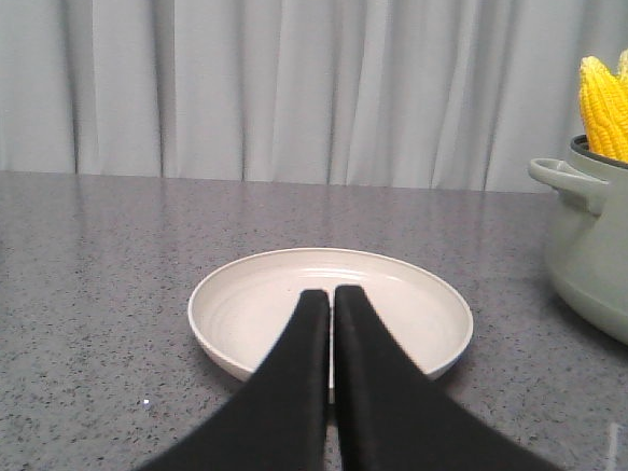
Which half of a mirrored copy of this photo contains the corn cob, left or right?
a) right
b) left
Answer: b)
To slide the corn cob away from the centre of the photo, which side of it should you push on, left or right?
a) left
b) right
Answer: a)
